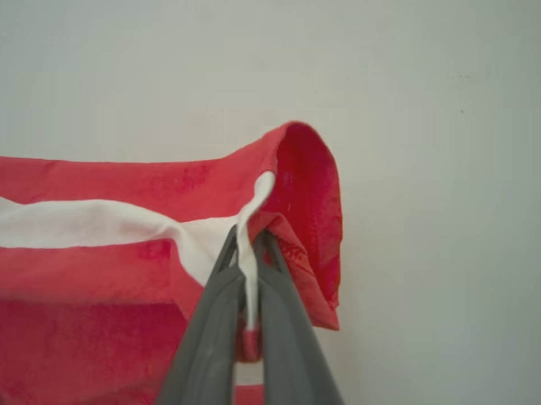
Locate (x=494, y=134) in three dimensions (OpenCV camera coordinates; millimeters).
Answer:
(156, -47, 195)

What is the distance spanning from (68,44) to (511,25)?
0.364m

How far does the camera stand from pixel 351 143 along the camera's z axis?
201 millimetres

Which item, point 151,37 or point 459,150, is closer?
point 459,150

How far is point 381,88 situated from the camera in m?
0.198

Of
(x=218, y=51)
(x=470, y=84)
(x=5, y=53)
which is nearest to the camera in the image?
(x=470, y=84)

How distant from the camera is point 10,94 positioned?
237 millimetres

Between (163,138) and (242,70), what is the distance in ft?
0.264

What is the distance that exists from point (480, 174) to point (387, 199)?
0.070 meters

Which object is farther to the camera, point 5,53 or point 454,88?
point 5,53

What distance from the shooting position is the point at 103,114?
22.1 centimetres

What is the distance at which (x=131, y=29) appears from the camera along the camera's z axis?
23.0 centimetres

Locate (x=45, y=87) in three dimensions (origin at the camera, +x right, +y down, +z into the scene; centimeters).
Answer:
(-20.3, -10.4, 23.4)

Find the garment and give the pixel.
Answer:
(67,270)

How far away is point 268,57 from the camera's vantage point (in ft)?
0.688

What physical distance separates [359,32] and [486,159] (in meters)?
0.132

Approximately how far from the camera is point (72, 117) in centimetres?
22.4

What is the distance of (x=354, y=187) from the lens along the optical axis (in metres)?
0.217
